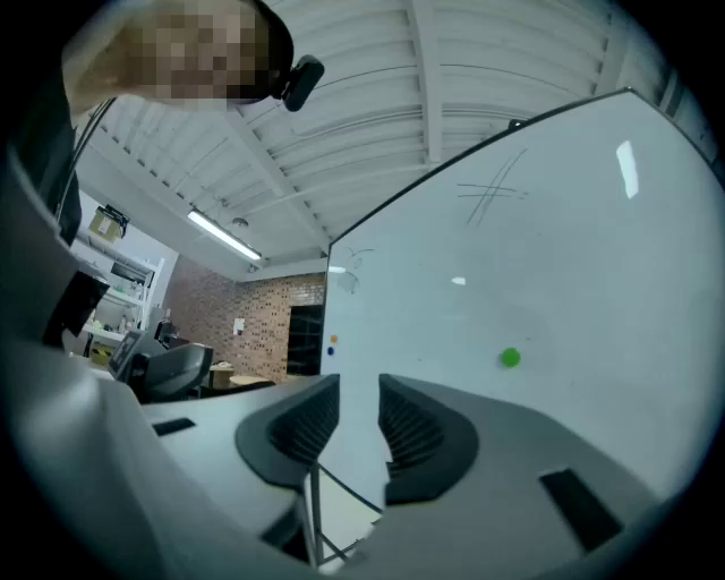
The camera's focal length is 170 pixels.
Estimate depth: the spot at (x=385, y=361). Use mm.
around 372 millimeters
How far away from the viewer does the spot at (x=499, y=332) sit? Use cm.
around 22.4 centimeters
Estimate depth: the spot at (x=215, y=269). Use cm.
around 270.1 centimeters
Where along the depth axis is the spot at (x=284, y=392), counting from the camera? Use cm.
around 7.2 centimeters
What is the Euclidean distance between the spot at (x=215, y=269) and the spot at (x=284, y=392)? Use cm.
around 385.6 centimeters
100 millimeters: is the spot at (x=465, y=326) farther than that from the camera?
yes
